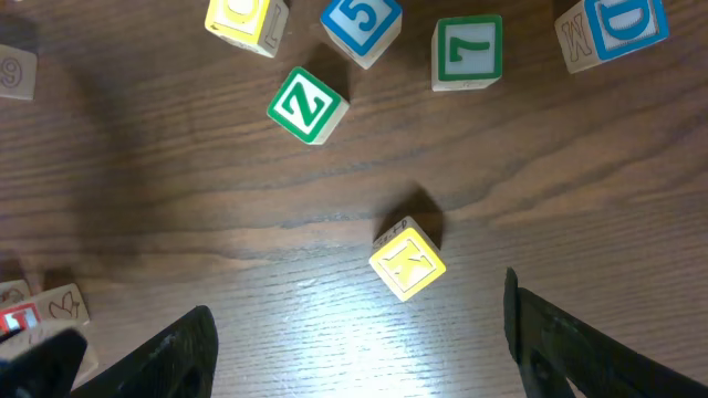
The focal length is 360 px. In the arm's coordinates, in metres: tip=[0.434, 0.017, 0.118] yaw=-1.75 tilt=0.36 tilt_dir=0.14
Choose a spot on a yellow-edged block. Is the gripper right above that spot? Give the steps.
Yellow-edged block: pixel (406, 263)
Spot straight below the gripper: (373, 243)
Offset right in the image ~ 0.018 m
Offset up in the image ~ -0.008 m
Image right, in the arm's axes = (cos(yaw), sin(yaw)) = (cos(-1.75), sin(-1.75)) = (-0.178, -0.984)
Image up, in the arm's axes = (-sin(yaw), cos(yaw)) = (0.984, -0.178)
Move = offset right * image right + offset up * image up = 0.018 * (-0.178, -0.984) + (-0.008) * (0.984, -0.178) = (-0.011, -0.016) m
New position = tip + move = (0.434, 0.017) + (-0.011, -0.016) = (0.423, 0.001) m
Distance to move = sqrt((-0.011)**2 + (-0.016)**2) = 0.019 m
Lined up (within 0.02 m)? 0.019 < 0.02, so yes
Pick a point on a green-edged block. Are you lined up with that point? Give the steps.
Green-edged block: pixel (308, 108)
Spot straight below the gripper: (373, 243)
Offset right in the image ~ -0.033 m
Offset up in the image ~ 0.071 m
Image right, in the arm's axes = (cos(yaw), sin(yaw)) = (cos(-1.75), sin(-1.75)) = (-0.178, -0.984)
Image up, in the arm's axes = (-sin(yaw), cos(yaw)) = (0.984, -0.178)
Move = offset right * image right + offset up * image up = -0.033 * (-0.178, -0.984) + 0.071 * (0.984, -0.178) = (0.076, 0.020) m
New position = tip + move = (0.434, 0.017) + (0.076, 0.020) = (0.510, 0.037) m
Distance to move = sqrt(0.076**2 + 0.020**2) = 0.079 m
Lined up (within 0.02 m)? 0.079 >= 0.02, so no
